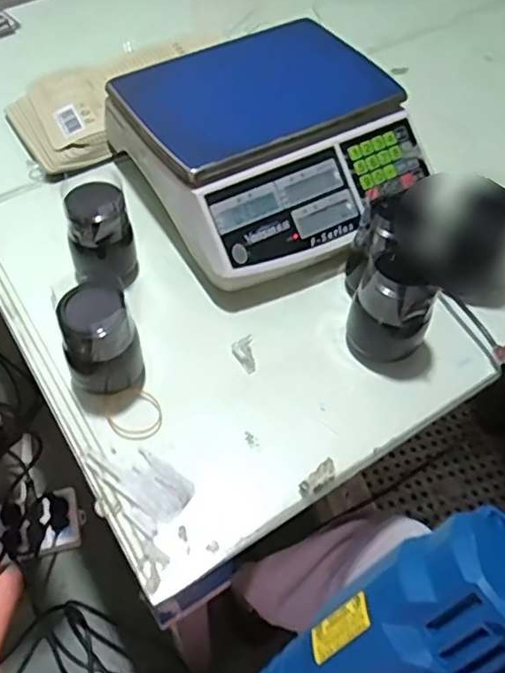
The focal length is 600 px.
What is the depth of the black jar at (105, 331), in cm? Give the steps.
Edges: (83, 283), (116, 393)
Physical size ≈ 10.0 cm
Size in the image = √((116 − 83)² + (393 − 283)²) = 115 px
Depth = focal length × physical size ÷ size in the image = 600 × 10.0 ÷ 115 = 52.2 cm
